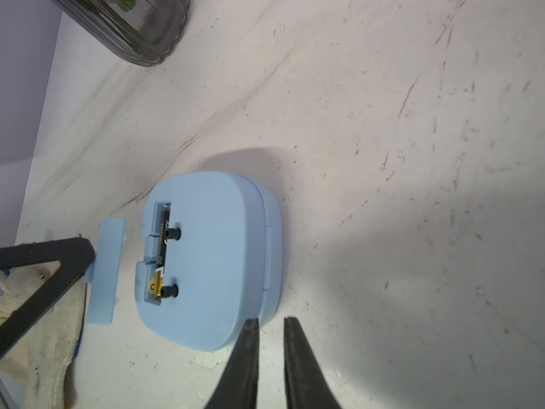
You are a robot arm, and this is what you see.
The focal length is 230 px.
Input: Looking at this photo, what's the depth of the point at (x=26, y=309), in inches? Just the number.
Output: 4.4
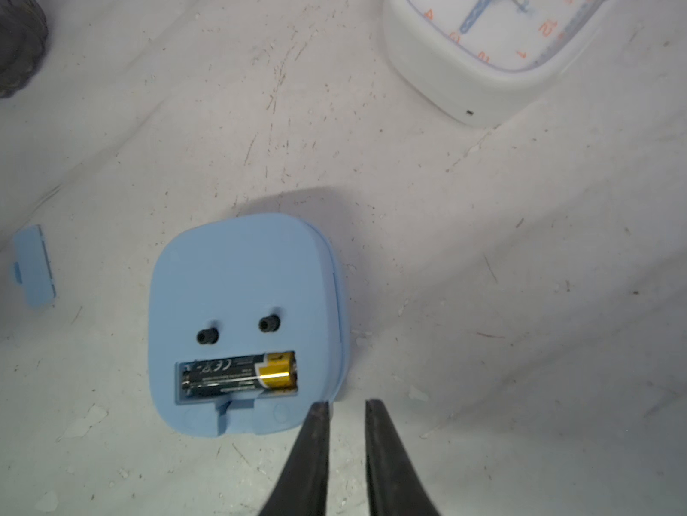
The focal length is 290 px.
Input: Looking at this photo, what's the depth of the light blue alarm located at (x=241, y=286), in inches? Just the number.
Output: 5.1
